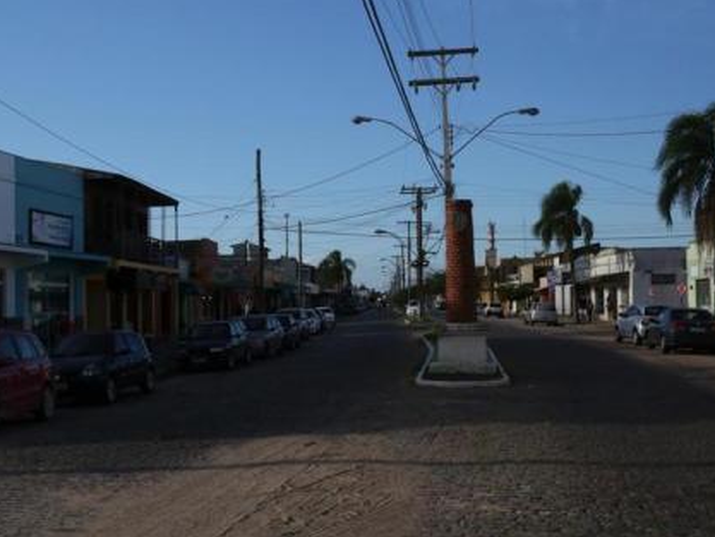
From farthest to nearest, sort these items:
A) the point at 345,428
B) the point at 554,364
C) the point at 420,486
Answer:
the point at 554,364, the point at 345,428, the point at 420,486

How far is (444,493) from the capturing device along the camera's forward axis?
9.01 meters

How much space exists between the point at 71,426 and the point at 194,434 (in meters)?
2.69

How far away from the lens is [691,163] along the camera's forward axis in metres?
37.7

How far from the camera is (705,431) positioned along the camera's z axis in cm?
1331

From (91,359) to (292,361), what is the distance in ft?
44.7

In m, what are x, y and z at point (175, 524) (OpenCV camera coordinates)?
(-1.50, 2.11, 7.85)

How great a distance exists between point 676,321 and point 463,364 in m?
13.7

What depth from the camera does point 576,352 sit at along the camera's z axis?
108 feet

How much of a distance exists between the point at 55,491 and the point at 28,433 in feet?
17.7

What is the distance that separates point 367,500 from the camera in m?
8.69

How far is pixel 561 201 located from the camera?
229 feet

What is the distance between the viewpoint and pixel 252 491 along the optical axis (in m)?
9.17

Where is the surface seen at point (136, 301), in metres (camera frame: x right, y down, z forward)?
(-9.99, 1.47, 43.05)

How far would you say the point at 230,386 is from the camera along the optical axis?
72.3ft

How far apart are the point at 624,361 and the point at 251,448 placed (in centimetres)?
1911

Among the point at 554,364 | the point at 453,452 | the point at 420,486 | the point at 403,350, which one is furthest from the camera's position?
the point at 403,350

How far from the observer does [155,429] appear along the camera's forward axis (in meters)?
14.3

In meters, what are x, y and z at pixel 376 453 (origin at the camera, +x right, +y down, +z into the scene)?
(0.22, 2.17, 11.28)

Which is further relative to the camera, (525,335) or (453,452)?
(525,335)

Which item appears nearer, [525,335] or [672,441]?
[672,441]

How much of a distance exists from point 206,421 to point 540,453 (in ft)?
20.0

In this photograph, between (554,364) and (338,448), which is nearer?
(338,448)
